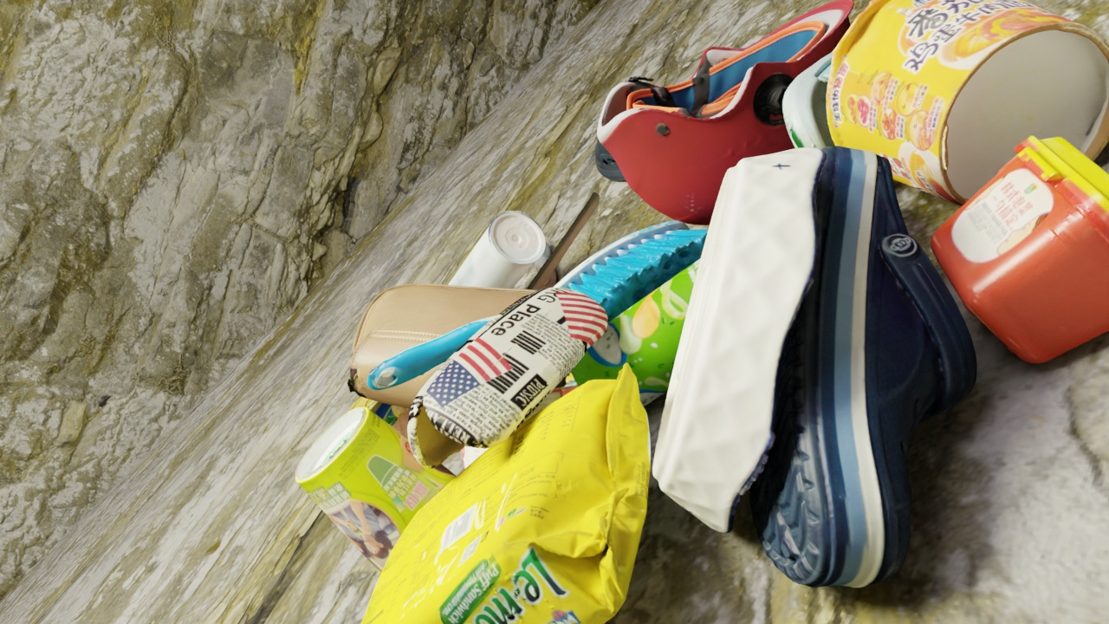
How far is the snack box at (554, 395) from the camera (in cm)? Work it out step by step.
Opposite edges: (461, 461), (574, 379)
Physical span across the view ≈ 10.7 cm
Apparent span = sqrt((574 - 461)^2 + (461 - 379)^2) = 140 px
Focal length ≈ 800 px
Depth = focal length * physical span / apparent span = 800 * 10.7 / 140 = 61.1 cm
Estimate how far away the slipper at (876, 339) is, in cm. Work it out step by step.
Opposite edges: (887, 164), (798, 584)
Physical span across the view ≈ 22.0 cm
Apparent span = sqrt((887 - 798)^2 + (584 - 164)^2) = 429 px
Depth = focal length * physical span / apparent span = 800 * 22.0 / 429 = 41.0 cm
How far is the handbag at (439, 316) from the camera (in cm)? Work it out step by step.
Opposite edges: (349, 387), (535, 291)
Physical span across the view ≈ 20.1 cm
Apparent span = sqrt((535 - 349)^2 + (387 - 291)^2) = 209 px
Depth = focal length * physical span / apparent span = 800 * 20.1 / 209 = 76.9 cm
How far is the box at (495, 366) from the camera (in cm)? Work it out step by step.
Opposite edges: (417, 460), (584, 294)
Physical span across the view ≈ 16.0 cm
Apparent span = sqrt((584 - 417)^2 + (460 - 294)^2) = 235 px
Depth = focal length * physical span / apparent span = 800 * 16.0 / 235 = 54.5 cm
